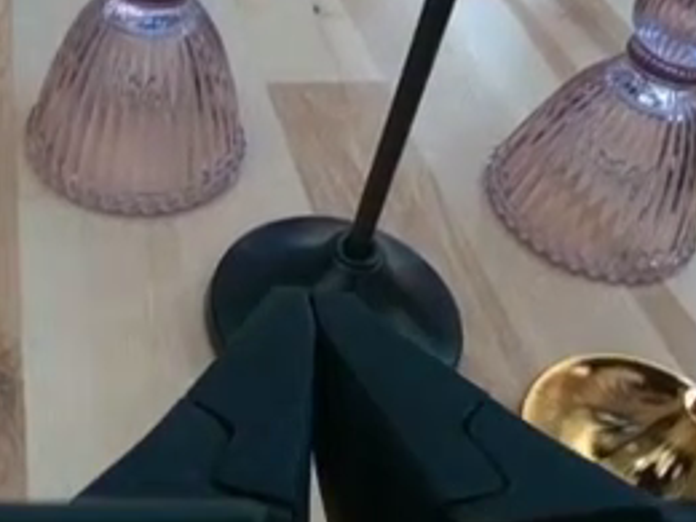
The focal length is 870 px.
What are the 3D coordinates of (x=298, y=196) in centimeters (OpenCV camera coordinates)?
(-1.7, -2.1, 27.7)

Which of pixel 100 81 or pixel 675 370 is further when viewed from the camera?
pixel 675 370

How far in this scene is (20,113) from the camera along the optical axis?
273 mm

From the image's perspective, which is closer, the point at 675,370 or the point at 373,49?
the point at 675,370

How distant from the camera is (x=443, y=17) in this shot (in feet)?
0.565

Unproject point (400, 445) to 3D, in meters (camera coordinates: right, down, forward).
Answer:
(0.004, 0.014, 0.070)

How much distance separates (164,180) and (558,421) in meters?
0.125

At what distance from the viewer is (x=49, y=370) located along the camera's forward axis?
213 millimetres

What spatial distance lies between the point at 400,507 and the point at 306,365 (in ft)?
0.061

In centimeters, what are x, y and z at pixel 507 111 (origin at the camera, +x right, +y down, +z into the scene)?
(5.9, -5.7, 33.4)

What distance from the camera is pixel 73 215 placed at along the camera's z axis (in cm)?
24.9

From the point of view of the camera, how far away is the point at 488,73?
349 mm

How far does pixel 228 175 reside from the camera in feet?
0.889

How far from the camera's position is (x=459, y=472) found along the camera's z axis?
0.215ft

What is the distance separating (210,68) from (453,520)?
0.213 m

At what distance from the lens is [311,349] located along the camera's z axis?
0.088 metres

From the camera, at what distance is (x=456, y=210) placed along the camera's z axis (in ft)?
0.948

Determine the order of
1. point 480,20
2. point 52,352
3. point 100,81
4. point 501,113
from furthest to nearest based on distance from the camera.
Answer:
point 480,20
point 501,113
point 100,81
point 52,352

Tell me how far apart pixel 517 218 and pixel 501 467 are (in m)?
0.226

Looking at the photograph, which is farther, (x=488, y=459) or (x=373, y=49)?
(x=373, y=49)

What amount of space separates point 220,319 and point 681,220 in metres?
0.147

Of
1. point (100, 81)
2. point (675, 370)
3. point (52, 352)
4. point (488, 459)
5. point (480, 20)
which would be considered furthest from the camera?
point (480, 20)

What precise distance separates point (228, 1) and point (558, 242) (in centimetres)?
16.5
